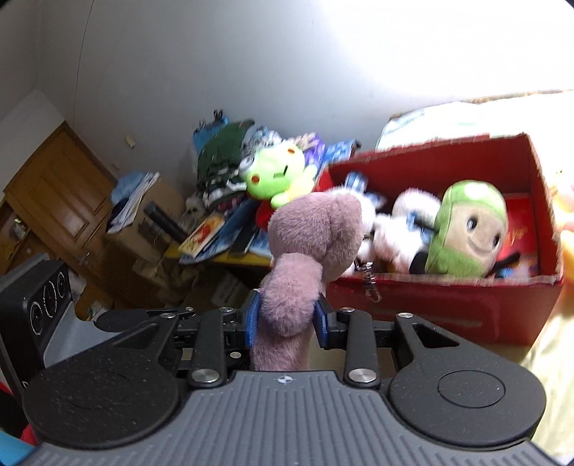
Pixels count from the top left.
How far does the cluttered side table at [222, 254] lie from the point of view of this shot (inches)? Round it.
Looks like 28 in.
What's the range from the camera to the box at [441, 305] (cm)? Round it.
That's 18 cm.
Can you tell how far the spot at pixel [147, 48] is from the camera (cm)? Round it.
About 79 cm.
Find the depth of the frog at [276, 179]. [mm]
It's roughly 530 mm from the lens.
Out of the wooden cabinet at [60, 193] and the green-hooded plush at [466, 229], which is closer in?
The green-hooded plush is closest.
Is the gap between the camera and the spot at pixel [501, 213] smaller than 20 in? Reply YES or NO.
YES.
